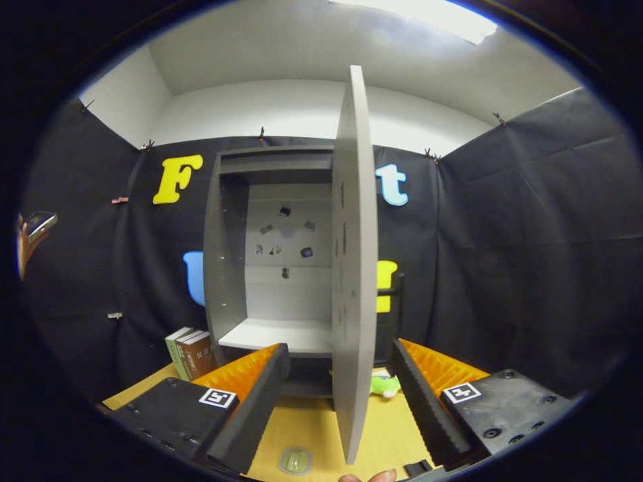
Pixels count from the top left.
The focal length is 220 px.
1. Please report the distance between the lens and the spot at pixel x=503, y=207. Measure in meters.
It's about 0.768 meters away.
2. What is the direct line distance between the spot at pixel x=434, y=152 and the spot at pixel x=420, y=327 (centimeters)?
I get 145.4 centimeters.
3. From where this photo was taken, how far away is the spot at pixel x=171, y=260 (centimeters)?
It's 89.2 centimeters away.
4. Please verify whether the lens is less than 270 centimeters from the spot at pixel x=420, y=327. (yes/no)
Yes.
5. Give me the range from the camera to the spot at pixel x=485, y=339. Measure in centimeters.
That's 74.8 centimeters.
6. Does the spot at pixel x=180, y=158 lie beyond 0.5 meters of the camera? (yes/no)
Yes.
